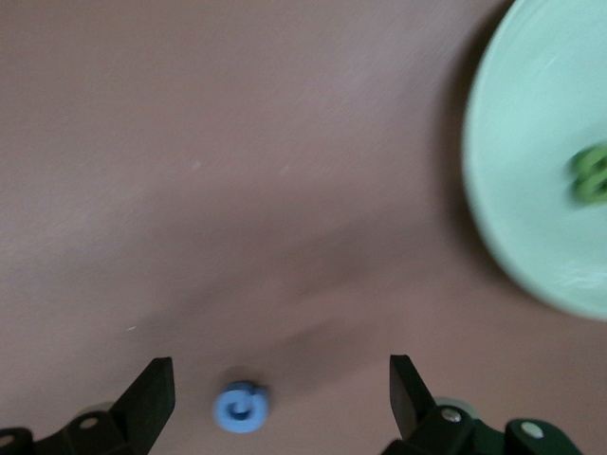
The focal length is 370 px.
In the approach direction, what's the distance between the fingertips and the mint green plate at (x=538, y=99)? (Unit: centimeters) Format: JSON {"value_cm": 4.5}
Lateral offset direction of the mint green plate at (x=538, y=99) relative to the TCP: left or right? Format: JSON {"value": "right"}
